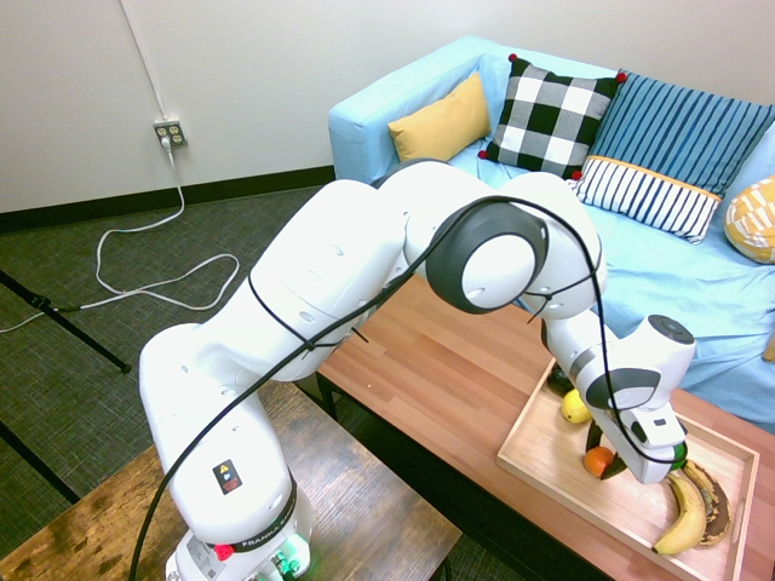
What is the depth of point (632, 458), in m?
0.777
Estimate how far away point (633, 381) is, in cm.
66.0
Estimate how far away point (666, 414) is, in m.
0.740
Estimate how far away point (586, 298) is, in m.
0.531
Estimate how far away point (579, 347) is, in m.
0.712
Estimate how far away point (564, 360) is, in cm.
73.1
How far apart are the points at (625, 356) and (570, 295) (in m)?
0.218
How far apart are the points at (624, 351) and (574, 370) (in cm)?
7.4
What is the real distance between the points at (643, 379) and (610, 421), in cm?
19.7
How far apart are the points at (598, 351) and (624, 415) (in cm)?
14.7
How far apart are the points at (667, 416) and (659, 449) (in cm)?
5.1
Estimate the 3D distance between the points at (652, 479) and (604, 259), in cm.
42.5
